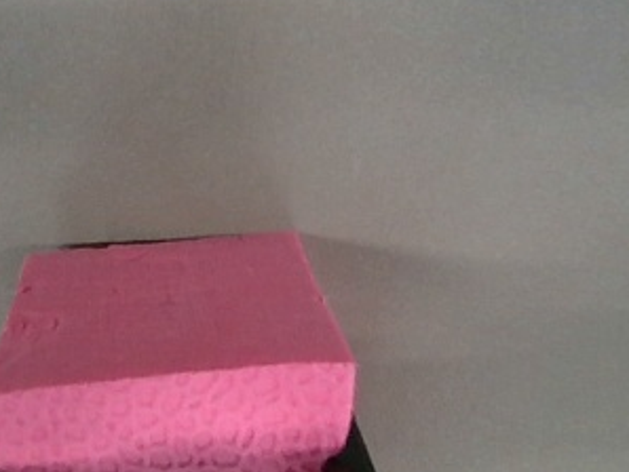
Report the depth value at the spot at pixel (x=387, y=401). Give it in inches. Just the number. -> 7.9
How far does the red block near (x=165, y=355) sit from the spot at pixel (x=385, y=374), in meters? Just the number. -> 0.078
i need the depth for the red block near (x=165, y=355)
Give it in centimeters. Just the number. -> 13.1
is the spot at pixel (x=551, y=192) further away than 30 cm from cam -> no
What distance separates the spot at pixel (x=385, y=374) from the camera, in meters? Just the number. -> 0.196
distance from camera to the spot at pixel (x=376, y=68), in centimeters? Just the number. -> 16.8
